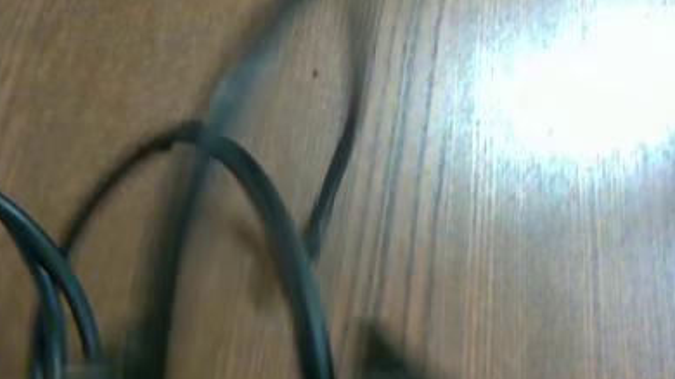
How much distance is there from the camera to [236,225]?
8.50 inches

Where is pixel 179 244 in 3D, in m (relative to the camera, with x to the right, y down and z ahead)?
(-0.060, 0.021, 0.209)

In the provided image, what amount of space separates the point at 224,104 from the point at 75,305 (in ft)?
0.317

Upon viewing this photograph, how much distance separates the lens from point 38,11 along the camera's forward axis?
8.72 inches

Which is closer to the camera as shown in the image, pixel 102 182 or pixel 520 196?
pixel 102 182

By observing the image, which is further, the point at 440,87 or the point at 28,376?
the point at 440,87

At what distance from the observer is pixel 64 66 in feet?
0.714

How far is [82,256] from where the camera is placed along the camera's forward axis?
19.9 cm

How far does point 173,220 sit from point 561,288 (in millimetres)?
157

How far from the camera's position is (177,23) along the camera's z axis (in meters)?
0.235

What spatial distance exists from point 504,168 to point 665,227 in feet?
0.243

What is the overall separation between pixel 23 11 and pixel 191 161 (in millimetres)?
100

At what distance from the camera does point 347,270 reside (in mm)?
222

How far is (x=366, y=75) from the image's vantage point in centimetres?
24.9

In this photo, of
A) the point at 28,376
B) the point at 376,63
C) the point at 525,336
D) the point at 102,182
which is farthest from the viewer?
the point at 376,63

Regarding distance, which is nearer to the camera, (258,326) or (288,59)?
(258,326)

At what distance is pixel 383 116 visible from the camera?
0.804 feet

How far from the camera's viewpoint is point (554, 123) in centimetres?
26.4

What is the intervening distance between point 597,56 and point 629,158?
0.052 metres

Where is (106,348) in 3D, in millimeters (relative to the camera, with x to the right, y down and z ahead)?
(-81, 56, 193)

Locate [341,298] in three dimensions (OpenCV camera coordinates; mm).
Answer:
(1, 41, 219)

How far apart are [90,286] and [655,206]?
237 mm

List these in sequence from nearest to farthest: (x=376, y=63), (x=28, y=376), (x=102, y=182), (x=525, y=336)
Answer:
(x=28, y=376)
(x=102, y=182)
(x=525, y=336)
(x=376, y=63)
